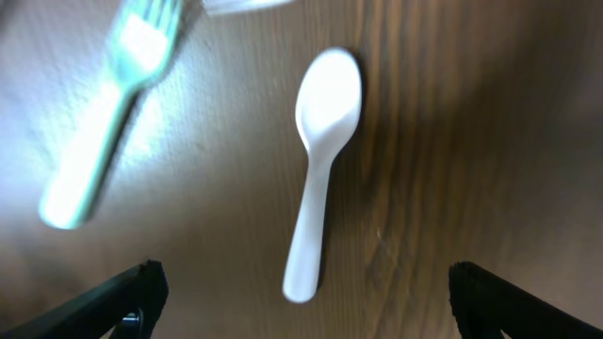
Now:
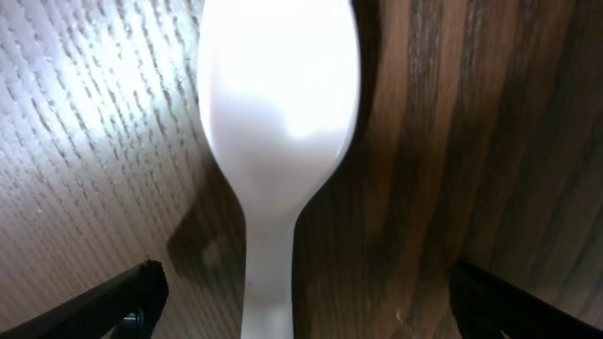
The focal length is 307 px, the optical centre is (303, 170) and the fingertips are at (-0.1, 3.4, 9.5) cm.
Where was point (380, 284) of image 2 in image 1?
[368, 211]
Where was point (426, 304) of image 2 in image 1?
[393, 224]
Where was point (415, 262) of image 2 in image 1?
[386, 195]
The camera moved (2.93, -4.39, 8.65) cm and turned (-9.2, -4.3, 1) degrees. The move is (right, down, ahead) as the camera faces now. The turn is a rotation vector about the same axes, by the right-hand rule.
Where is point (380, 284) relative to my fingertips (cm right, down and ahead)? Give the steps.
In image 1: (368, 211)
Lens distortion: small
With the camera's turn undone = (368, 211) rotated by (9.2, 4.3, -1) degrees = (392, 160)
Parallax in y = 160 − 284 = -124 px
Pixels from centre = 160 − 170 = -10 px
Depth = (focal length × move down − pixels from centre × move ahead) ÷ parallax = (307 × (-4.39) − (-10) × 8.65) ÷ (-124) = (-1347.73 − (-86.5)) ÷ (-124) = -1261.23 ÷ (-124) = 10.2 cm
Right of the camera = (x − centre x) × depth ÷ focal length = (380 − 303) × 10.2 ÷ 307 = 2.6 cm
Down from the camera = (y − centre y) × depth ÷ focal length = (284 − 170) × 10.2 ÷ 307 = 3.8 cm
From the fingertips = (right, down, depth) − fingertips = (2.6, 3.8, 10.2) − (-0.1, 3.4, 9.5) = (2.7, 0.4, 0.7) cm
Is that point where the fingertips would close? maybe
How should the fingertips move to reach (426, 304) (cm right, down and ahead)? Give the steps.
In image 1: (393, 224)
Lens distortion: small
With the camera's turn undone = (393, 224) rotated by (9.2, 4.3, -1) degrees = (418, 173)
Parallax in y = 173 − 304 = -131 px
Pixels from centre = 173 − 170 = 3 px
Depth = (focal length × move down − pixels from centre × move ahead) ÷ parallax = (307 × (-4.39) − 3 × 8.65) ÷ (-131) = (-1347.73 − 25.95) ÷ (-131) = -1373.68 ÷ (-131) = 10.5 cm
Right of the camera = (x − centre x) × depth ÷ focal length = (426 − 303) × 10.5 ÷ 307 = 4.2 cm
Down from the camera = (y − centre y) × depth ÷ focal length = (304 − 170) × 10.5 ÷ 307 = 4.6 cm
From the fingertips = (right, down, depth) − fingertips = (4.2, 4.6, 10.5) − (-0.1, 3.4, 9.5) = (4.3, 1.2, 1.0) cm
Is that point where the fingertips would close? maybe
